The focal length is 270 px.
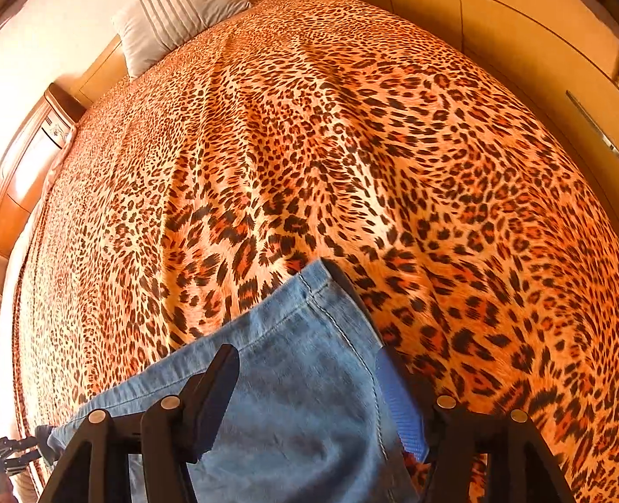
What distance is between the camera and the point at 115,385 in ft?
0.650

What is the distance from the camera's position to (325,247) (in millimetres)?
180

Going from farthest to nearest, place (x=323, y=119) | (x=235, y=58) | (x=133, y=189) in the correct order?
(x=235, y=58)
(x=133, y=189)
(x=323, y=119)

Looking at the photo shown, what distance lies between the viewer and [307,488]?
115 millimetres

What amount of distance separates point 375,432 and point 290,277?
110 mm

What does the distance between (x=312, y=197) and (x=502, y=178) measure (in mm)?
152

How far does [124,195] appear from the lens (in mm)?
305

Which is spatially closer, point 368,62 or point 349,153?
point 349,153

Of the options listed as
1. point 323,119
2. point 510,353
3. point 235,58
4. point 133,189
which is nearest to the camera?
point 510,353

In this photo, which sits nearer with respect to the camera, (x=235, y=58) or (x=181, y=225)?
(x=181, y=225)

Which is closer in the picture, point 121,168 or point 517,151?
point 517,151

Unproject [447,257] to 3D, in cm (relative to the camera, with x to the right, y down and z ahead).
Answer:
(8.8, 0.2, 15.5)

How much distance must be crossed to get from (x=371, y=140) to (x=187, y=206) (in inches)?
7.09

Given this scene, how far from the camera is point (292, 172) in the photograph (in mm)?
218

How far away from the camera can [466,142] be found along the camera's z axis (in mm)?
183

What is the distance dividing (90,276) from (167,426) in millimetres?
332

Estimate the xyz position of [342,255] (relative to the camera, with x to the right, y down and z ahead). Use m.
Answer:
(0.022, 0.003, 0.174)

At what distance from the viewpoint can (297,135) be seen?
23.6 centimetres

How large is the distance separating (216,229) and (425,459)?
0.212 metres

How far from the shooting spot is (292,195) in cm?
20.7

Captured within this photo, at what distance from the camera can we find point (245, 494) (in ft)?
0.407

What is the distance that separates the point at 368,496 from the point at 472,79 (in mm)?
379

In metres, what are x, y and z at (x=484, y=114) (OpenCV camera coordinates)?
(0.163, -0.134, 0.190)
